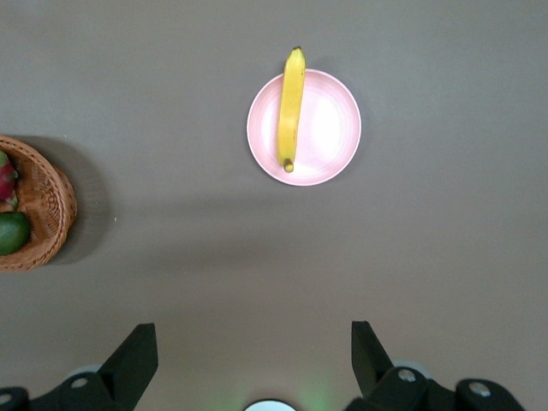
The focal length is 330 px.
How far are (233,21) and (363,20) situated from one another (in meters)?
0.222

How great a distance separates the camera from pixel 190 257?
2.131 ft

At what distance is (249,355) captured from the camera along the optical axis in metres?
0.683

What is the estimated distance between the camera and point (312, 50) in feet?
1.871

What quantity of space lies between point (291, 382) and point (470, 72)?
683 mm

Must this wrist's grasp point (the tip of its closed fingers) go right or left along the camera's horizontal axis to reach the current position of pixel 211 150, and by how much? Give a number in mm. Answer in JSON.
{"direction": "left", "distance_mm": 107}

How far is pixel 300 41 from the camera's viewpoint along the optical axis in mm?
569

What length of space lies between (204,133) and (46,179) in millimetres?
303

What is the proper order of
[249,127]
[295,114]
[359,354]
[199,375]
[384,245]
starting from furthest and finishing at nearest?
[199,375]
[384,245]
[249,127]
[295,114]
[359,354]

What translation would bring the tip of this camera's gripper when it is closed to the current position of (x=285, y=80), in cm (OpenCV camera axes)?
(2.6, -26.3, 37.0)

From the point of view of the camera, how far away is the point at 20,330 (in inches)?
27.44

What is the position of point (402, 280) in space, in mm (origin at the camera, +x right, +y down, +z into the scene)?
(245, 142, 638)

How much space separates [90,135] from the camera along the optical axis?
24.16 inches

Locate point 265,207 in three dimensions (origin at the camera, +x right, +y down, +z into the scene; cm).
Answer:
(-2.1, 0.1, 62.5)

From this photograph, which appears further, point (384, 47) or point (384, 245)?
point (384, 245)

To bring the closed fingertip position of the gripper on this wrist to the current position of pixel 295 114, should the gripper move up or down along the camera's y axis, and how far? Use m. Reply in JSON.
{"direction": "up", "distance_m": 0.211}

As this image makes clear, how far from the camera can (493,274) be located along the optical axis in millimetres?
627

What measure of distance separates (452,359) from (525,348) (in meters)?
0.141

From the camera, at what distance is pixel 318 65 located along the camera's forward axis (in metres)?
0.574

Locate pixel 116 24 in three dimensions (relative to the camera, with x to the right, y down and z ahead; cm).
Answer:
(-28.1, -32.1, 57.7)

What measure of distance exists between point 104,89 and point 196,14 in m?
0.214

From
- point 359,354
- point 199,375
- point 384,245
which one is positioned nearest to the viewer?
point 359,354

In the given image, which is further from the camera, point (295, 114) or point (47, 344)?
point (47, 344)

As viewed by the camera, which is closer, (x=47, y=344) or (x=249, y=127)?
(x=249, y=127)

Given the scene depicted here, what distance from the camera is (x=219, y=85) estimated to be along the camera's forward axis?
0.588 metres

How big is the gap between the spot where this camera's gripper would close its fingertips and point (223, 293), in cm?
51.7

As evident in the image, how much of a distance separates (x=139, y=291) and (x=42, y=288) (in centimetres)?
20.5
